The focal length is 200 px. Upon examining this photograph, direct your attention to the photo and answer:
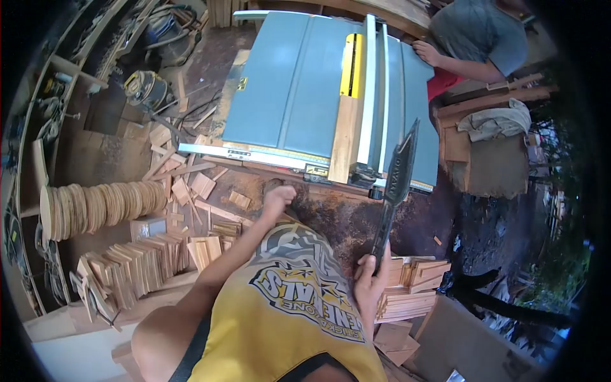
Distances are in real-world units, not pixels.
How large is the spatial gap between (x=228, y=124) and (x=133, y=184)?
3.274ft

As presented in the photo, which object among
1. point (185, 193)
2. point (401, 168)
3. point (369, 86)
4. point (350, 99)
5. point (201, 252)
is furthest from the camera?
point (185, 193)

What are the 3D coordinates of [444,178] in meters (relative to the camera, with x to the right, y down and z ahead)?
(1.298, -0.197, 1.374)

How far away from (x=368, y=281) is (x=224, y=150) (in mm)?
483

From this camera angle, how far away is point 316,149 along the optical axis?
1.687 ft

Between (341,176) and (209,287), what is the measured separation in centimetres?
40.9

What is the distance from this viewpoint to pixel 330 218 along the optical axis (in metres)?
1.398

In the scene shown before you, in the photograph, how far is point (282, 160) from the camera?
51.9 cm

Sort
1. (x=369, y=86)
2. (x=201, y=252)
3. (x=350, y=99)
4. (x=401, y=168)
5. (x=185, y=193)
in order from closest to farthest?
(x=401, y=168)
(x=369, y=86)
(x=350, y=99)
(x=201, y=252)
(x=185, y=193)

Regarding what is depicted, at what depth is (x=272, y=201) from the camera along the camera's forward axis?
0.506m

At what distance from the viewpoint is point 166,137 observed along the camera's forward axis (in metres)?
1.223

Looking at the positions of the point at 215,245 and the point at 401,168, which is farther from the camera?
the point at 215,245

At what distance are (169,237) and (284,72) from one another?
124.3 cm

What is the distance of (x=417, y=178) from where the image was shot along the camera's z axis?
53.3 cm

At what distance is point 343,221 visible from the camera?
140.2 centimetres

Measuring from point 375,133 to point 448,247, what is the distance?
175.7cm

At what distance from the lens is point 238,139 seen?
1.653ft

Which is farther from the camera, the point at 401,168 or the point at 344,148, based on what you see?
the point at 344,148

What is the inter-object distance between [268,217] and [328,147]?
24.5cm

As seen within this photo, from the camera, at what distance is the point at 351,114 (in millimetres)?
487

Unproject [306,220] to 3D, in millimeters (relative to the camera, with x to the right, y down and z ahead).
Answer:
(65, 143, 1382)

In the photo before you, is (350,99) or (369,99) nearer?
(369,99)

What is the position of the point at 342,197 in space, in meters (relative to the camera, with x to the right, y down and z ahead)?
(0.323, -0.025, 1.395)
